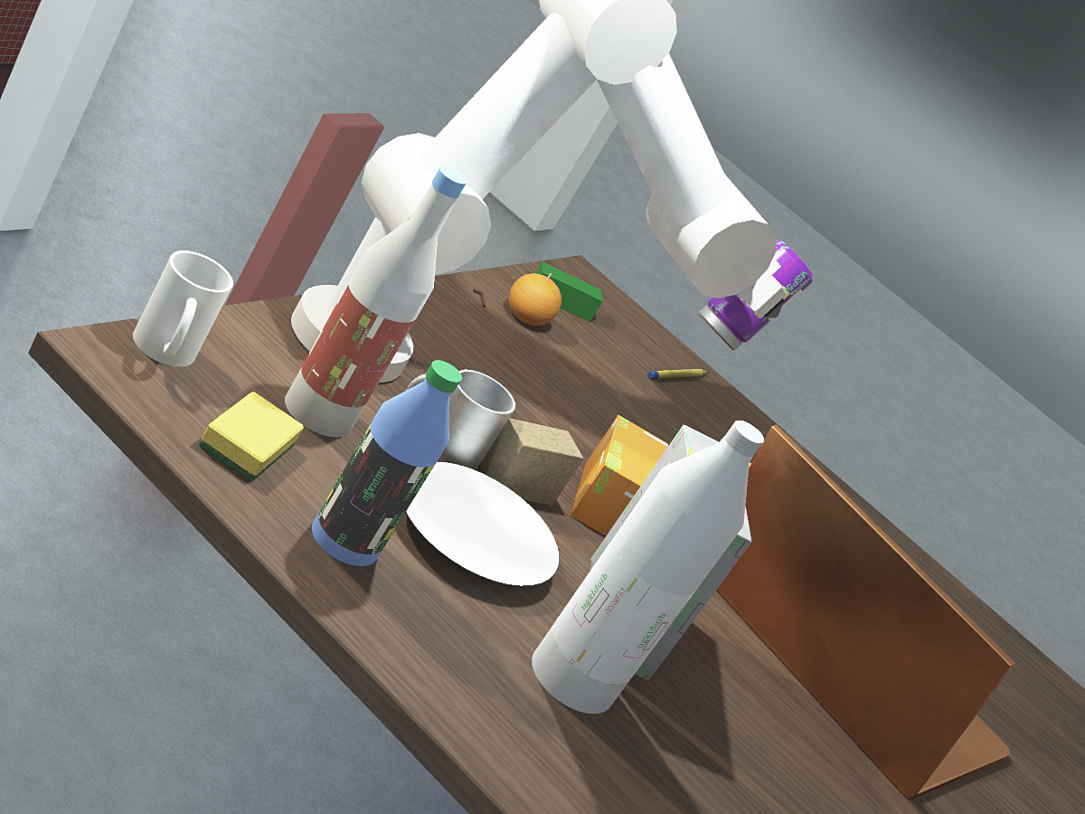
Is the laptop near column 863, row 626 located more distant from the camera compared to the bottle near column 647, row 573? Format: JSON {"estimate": true}
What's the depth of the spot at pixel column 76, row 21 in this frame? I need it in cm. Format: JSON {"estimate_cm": 337}
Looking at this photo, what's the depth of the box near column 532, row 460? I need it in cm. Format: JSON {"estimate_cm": 181}
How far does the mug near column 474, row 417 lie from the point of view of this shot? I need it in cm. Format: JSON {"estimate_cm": 177}
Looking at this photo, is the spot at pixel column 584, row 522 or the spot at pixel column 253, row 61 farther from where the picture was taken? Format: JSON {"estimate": "spot at pixel column 253, row 61"}
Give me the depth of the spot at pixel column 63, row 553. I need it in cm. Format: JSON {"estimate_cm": 289}
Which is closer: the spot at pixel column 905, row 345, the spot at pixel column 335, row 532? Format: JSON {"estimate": "spot at pixel column 335, row 532"}
